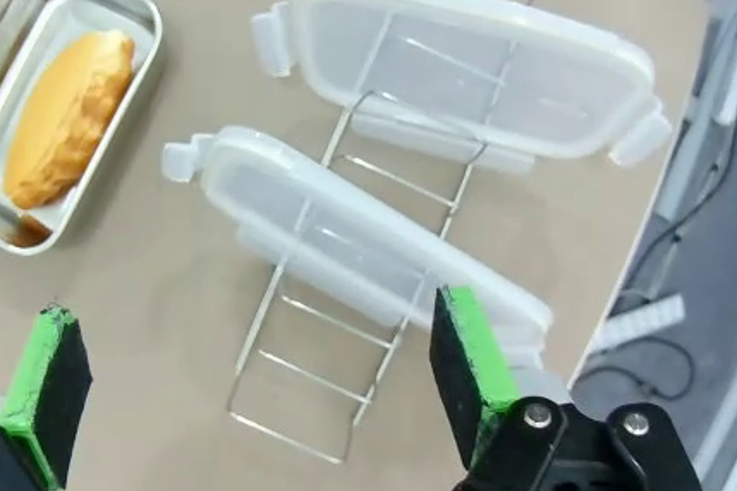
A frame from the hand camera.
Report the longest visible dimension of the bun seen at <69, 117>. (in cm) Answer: 14.2 centimetres
